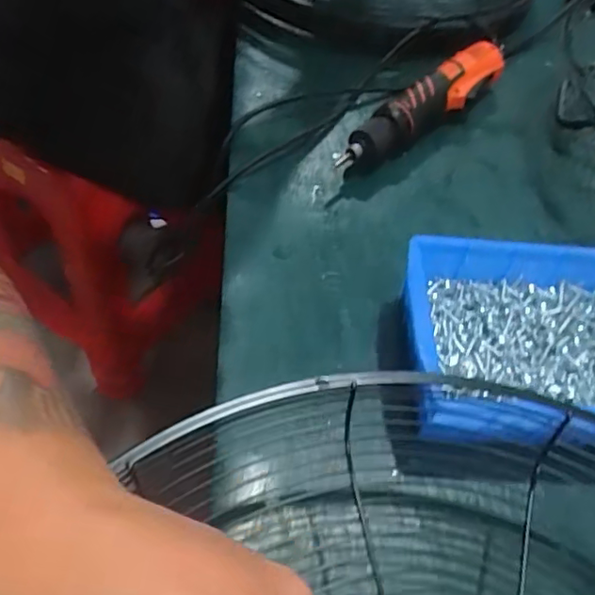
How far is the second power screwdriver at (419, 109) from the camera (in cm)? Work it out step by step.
Opposite edges: (335, 167), (502, 49)
Physical size across the view ≈ 20.4 cm
Size in pixels = √((502 - 335)² + (167 - 49)²) = 204 px
Focal length ≈ 600 px
Distance from the camera = focal length × physical size / size in pixels = 600 × 20.4 / 204 = 60.0 cm
